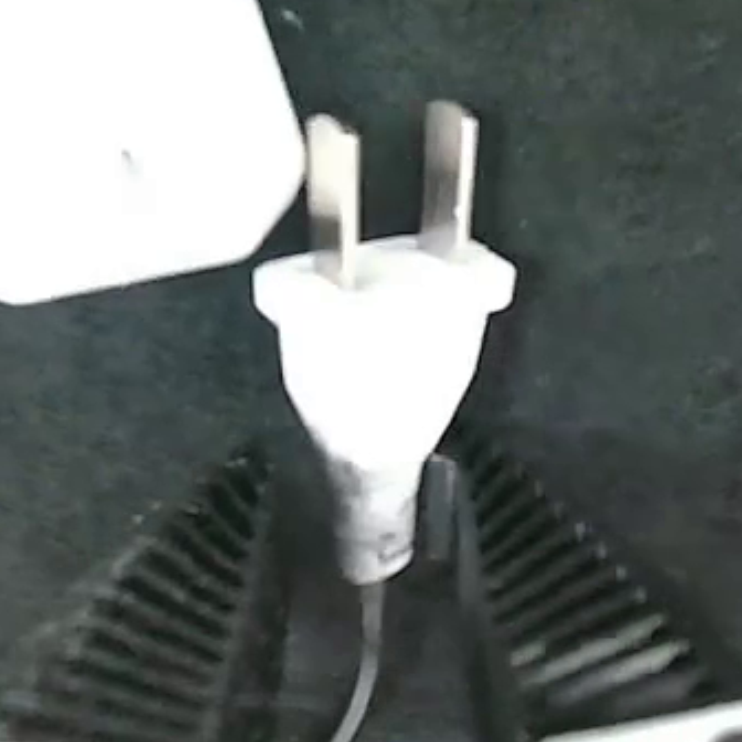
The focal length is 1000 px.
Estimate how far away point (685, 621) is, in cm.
9.2
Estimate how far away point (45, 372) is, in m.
0.118
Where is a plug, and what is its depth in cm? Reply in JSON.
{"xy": [376, 332], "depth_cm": 9.8}
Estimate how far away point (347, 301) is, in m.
0.097
